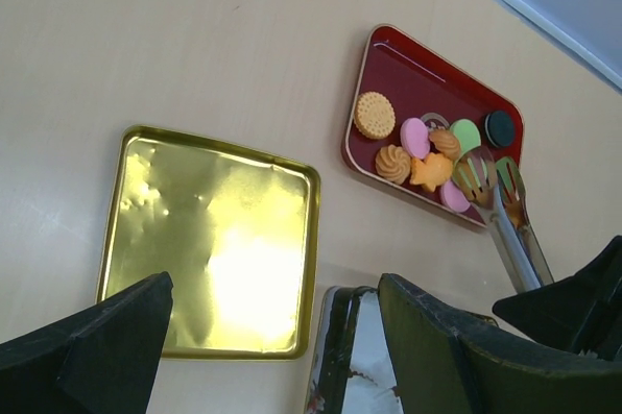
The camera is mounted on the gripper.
how far from the red tray at x=421, y=84 are the gripper tips right now
Use mm. Leave out the unit.
=> 388
